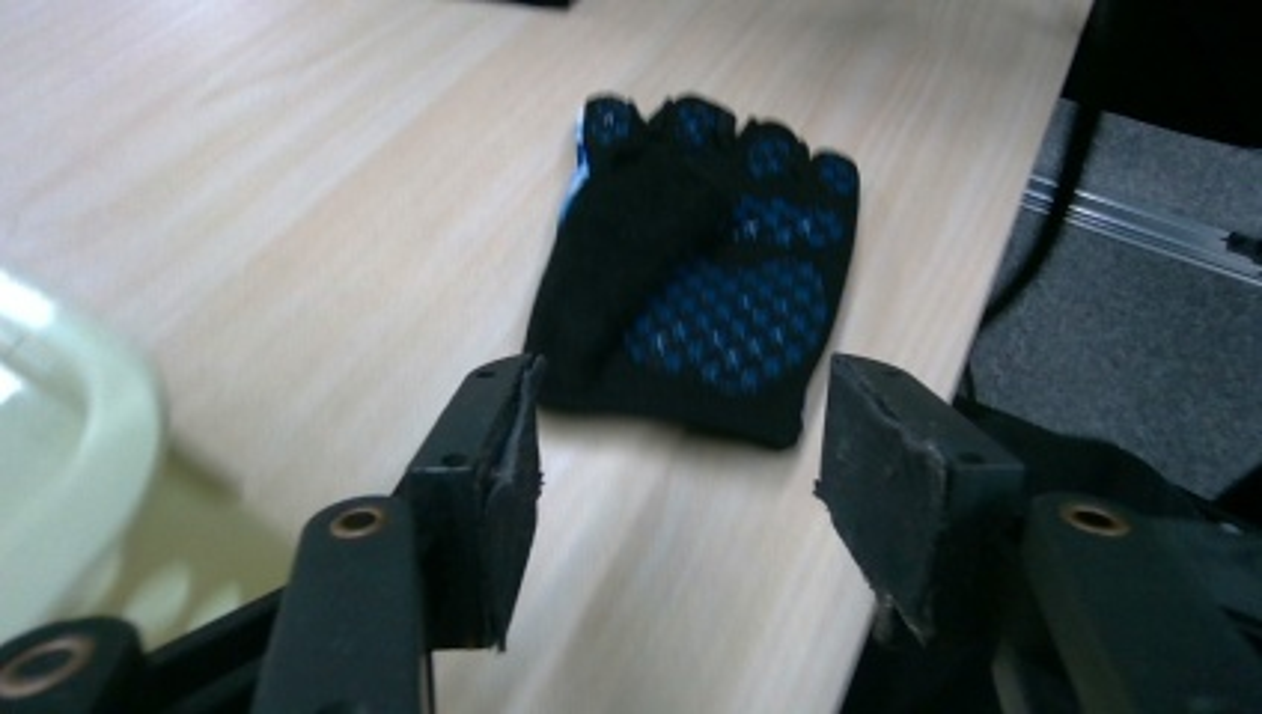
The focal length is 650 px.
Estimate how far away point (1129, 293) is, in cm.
105.1
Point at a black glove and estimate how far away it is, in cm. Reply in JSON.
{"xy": [700, 284], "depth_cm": 17.5}
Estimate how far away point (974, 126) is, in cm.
22.0
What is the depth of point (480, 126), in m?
0.220
